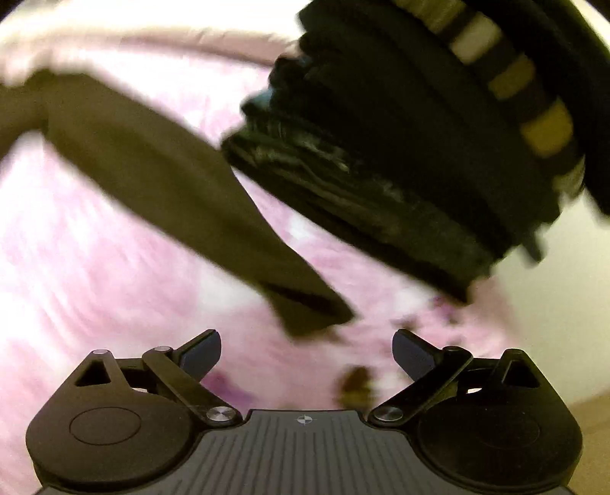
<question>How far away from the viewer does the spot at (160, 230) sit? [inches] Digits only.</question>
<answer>10.0</answer>
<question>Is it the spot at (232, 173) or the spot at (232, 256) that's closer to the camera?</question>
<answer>spot at (232, 256)</answer>
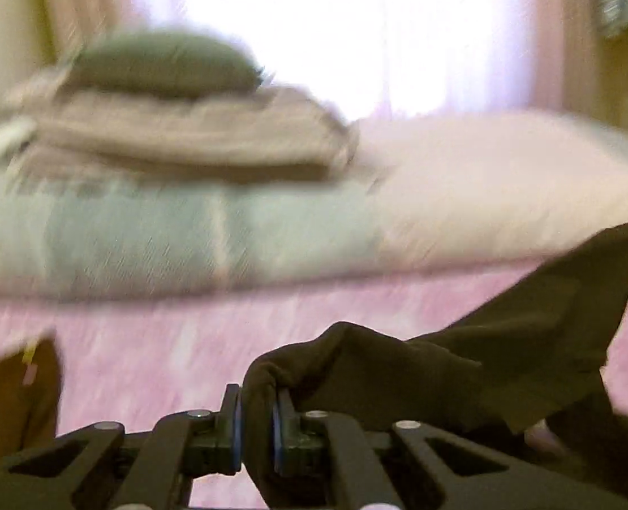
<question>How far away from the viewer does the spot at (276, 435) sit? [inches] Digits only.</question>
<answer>3.9</answer>
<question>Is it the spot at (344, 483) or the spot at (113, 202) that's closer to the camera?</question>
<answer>spot at (344, 483)</answer>
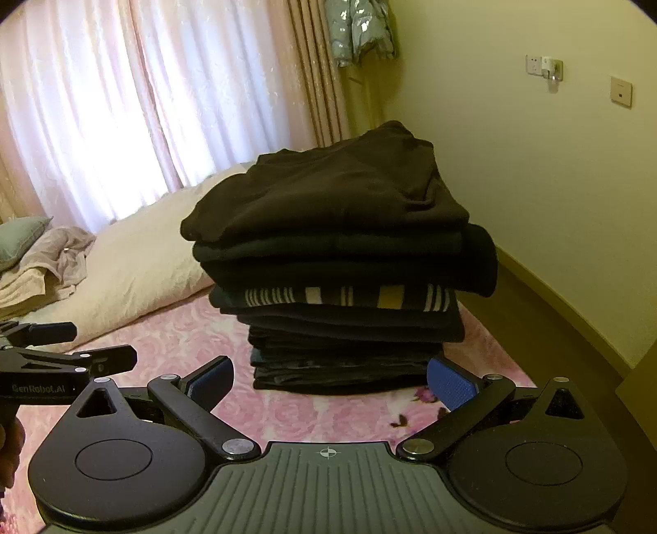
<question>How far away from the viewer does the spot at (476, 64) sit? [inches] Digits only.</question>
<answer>43.4</answer>
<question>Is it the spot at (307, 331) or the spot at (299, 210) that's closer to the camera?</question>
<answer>spot at (299, 210)</answer>
